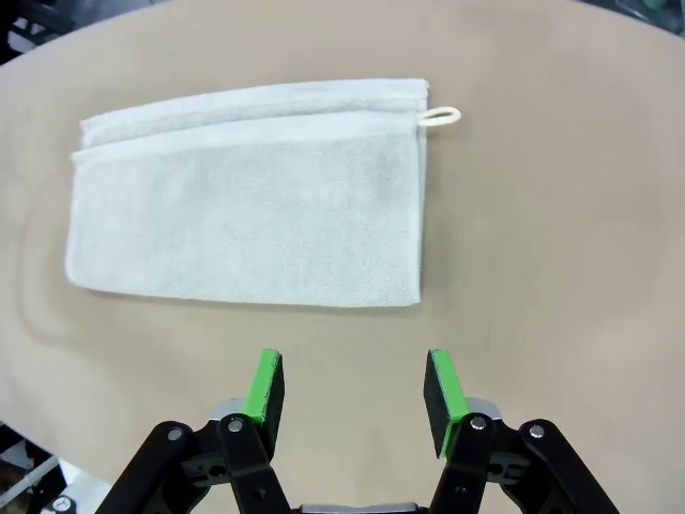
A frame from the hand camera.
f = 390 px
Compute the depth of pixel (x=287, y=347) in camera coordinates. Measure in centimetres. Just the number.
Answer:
33.2
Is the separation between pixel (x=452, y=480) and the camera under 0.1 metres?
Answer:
yes
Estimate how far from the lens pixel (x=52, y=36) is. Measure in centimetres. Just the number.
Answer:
128.6
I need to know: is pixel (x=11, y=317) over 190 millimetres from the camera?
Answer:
yes
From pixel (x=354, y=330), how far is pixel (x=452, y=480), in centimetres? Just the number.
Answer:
24.1
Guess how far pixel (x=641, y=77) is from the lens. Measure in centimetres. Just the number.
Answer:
24.5
